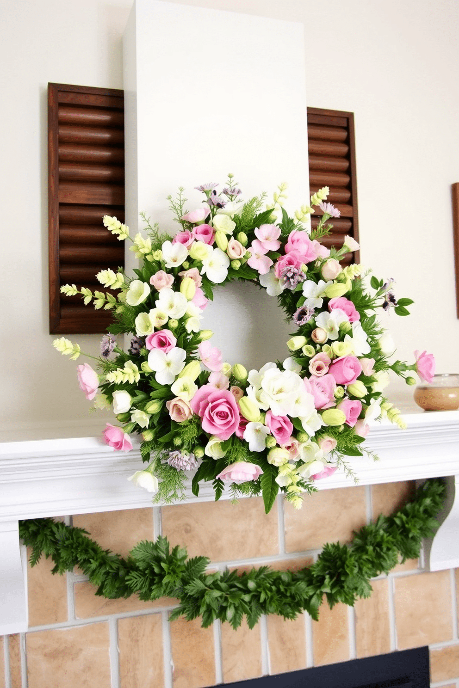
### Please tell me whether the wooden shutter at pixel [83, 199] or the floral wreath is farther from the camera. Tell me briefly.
My answer is the wooden shutter.

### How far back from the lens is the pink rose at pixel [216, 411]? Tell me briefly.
It's 1.37 m away.

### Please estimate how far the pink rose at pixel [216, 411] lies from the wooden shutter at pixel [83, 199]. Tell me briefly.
Roughly 0.52 m.

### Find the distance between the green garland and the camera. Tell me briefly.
Close to 1.63 m.

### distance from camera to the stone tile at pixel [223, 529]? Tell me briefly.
1.69 m or so.

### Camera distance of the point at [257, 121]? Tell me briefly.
About 1.62 m.

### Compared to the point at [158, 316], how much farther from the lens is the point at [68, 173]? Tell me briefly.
0.24 m, approximately.

